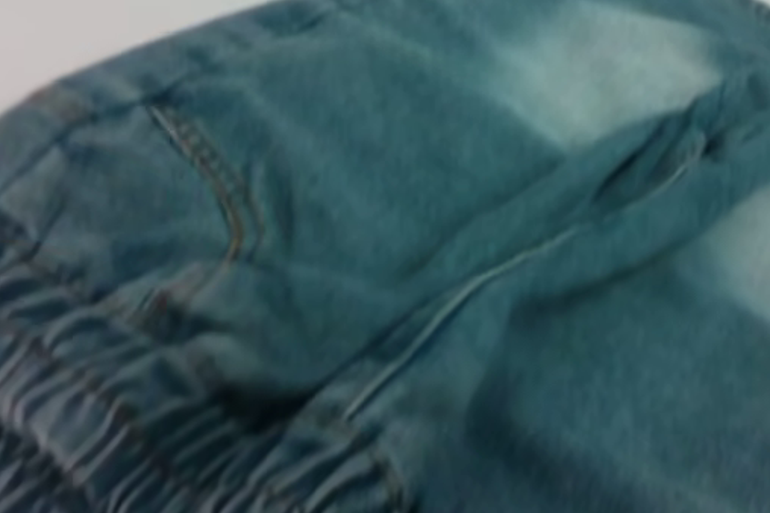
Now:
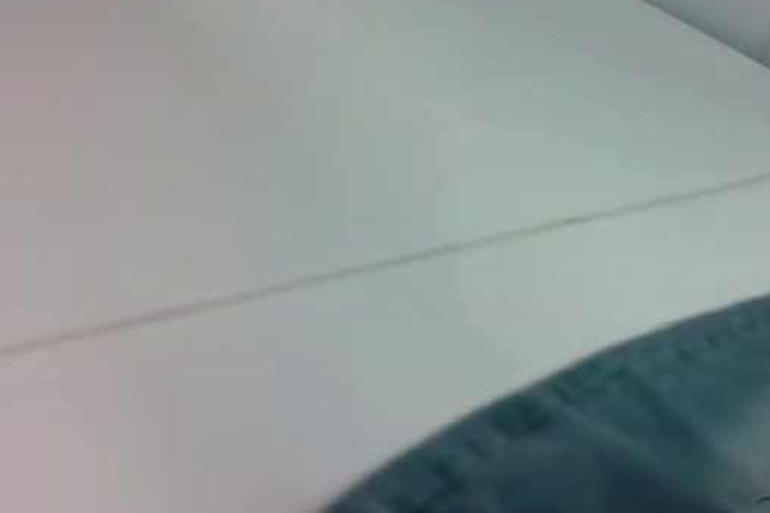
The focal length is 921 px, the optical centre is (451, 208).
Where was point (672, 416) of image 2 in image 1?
[455, 26]
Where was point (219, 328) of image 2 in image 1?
out of view
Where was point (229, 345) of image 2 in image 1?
out of view
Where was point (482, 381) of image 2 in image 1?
out of view
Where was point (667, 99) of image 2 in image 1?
out of view
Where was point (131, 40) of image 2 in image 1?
out of view
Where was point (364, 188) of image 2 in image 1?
out of view
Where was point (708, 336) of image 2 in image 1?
out of view
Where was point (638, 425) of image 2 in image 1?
[419, 31]
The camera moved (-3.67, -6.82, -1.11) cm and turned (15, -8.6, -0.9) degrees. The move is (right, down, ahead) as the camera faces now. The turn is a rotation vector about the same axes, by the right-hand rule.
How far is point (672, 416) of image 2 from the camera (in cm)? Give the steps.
In image 1: (455, 26)
Lens distortion: small
Corrected for the turn = (455, 26) rotated by (-15, 8.6, 0.9) degrees = (595, 270)
Disparity in y = 270 - 416 = -146 px
Pixels from centre = 270 - 208 = 62 px
Depth = (focal length * move down - pixels from centre * move ahead) / disparity = (921 * (-6.82) - 62 * (-1.11)) / (-146) = (-6281.22 - (-68.82)) / (-146) = -6212.4 / (-146) = 42.6 cm
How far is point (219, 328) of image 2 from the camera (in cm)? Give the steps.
In image 1: out of view, so can't triangulate
Depth ~ 41.3 cm
